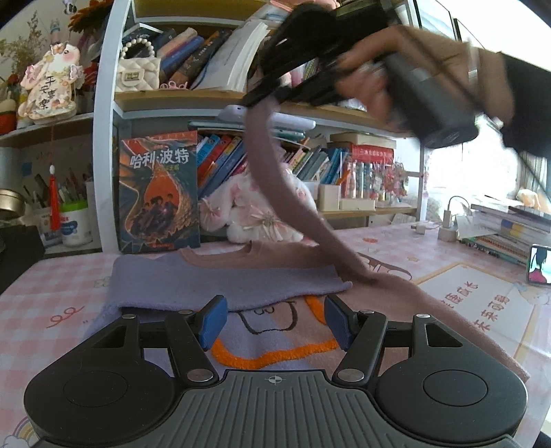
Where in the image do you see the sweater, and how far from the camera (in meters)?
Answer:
<262, 327>, 0.238 m
